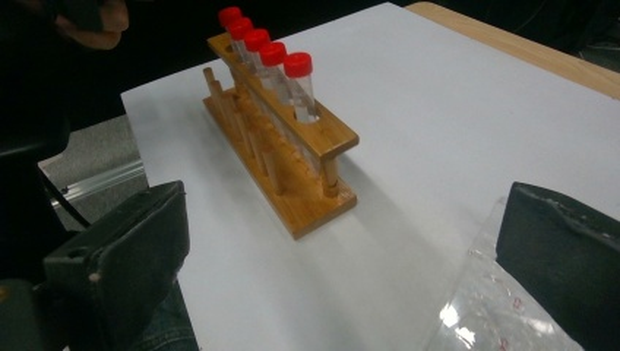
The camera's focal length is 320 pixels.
The real-world width of the red cap seen at x=297, y=62 is close to 1.9 centimetres.
The distance of the red cap seen at x=297, y=62 from the wooden rack seen at x=287, y=149 is about 12.4 centimetres.
For the wooden rack versus the red cap seen at x=297, y=62, closer to the camera is the red cap.
